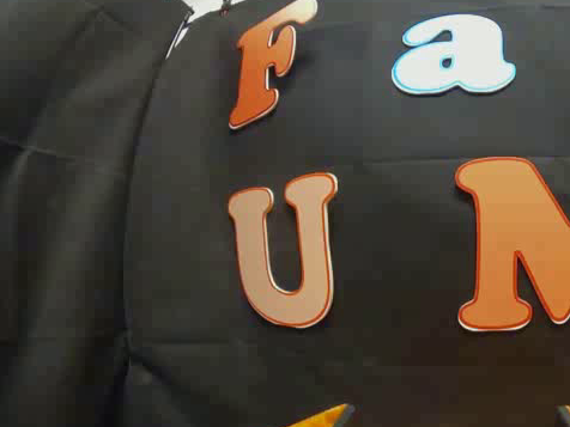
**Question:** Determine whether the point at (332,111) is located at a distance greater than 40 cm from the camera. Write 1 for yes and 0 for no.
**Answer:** 1

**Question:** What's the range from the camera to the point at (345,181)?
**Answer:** 70.5 cm

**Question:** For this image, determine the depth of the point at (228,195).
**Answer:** 86.5 cm

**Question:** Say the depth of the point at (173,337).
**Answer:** 83.0 cm

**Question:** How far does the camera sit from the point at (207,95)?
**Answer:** 104.0 cm

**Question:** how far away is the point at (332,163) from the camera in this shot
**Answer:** 74.6 cm

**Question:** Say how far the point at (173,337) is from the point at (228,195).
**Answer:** 38.1 cm

